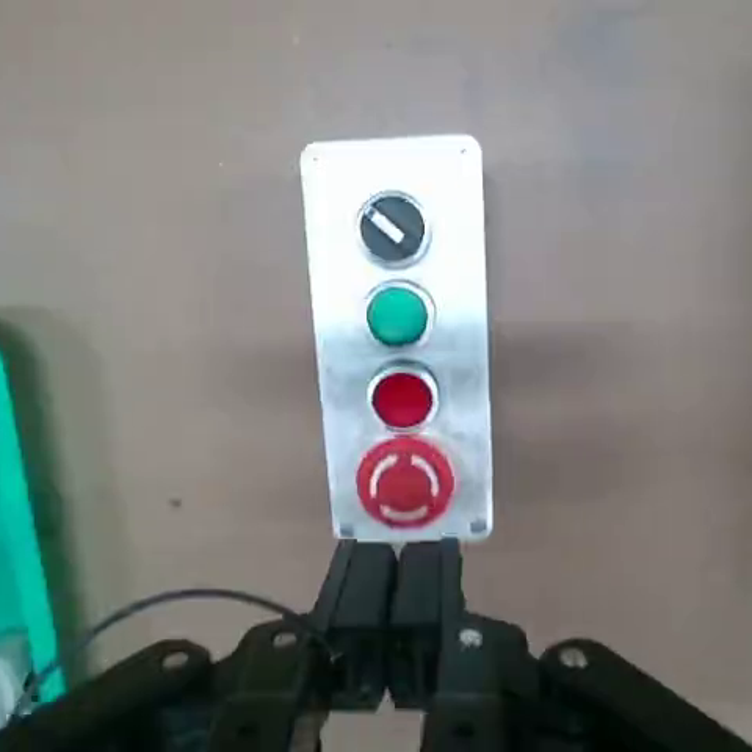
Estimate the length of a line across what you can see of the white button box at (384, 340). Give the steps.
Actual size ≈ 7.0 cm
Edge pixels: (315, 344), (488, 336)
Size in the image = √((488 − 315)² + (344 − 336)²) = 173 px
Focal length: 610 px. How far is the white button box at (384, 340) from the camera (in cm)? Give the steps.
Depth = focal length × actual size ÷ size in the image = 610 × 7.0 ÷ 173 = 24.7 cm
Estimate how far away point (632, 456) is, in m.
0.326
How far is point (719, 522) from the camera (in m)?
0.334
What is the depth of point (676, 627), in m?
0.348
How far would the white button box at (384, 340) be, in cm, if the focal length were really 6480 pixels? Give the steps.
Depth = focal length × actual size ÷ size in the image = 6480 × 7.0 ÷ 173 = 262.2 cm
